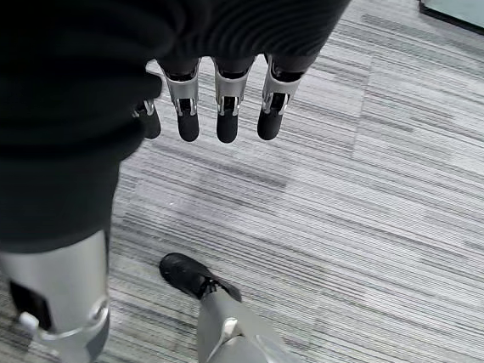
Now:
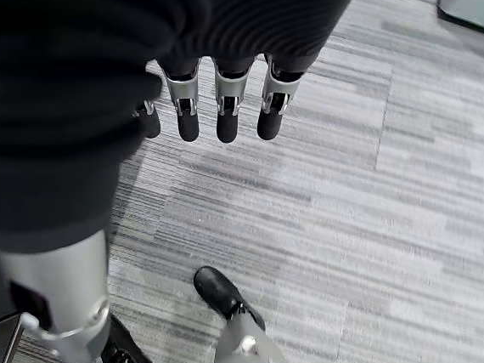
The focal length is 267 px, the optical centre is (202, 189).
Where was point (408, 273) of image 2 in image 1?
[384, 263]
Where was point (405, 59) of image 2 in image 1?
[385, 51]
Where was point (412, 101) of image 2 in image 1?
[391, 91]
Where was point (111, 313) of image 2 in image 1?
hidden
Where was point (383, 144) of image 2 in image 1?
[360, 133]
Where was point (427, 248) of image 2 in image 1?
[404, 238]
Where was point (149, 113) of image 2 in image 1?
on the gripper
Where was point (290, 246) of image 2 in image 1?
[263, 232]
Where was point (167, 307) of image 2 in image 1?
[133, 291]
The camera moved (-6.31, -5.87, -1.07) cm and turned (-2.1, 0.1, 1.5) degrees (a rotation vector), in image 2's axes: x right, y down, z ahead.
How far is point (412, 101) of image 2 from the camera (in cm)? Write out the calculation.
Match in image 1: (391, 91)
Lens distortion: small
Without the rotation = (391, 91) rotated by (2.1, -0.1, -1.5) degrees = (390, 75)
Shift in y = 75 − 101 = -26 px
Pixels from centre = 75 − 189 = -114 px
Depth = (focal length × move down − pixels from centre × move ahead) ÷ shift = (267 × (-5.87) − (-114) × (-1.07)) ÷ (-26) = (-1567.29 − 121.98) ÷ (-26) = -1689.27 ÷ (-26) = 65.0 cm
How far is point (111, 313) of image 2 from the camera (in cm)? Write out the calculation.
Match in image 1: hidden, so can't triangulate
Depth ≈ 57.2 cm
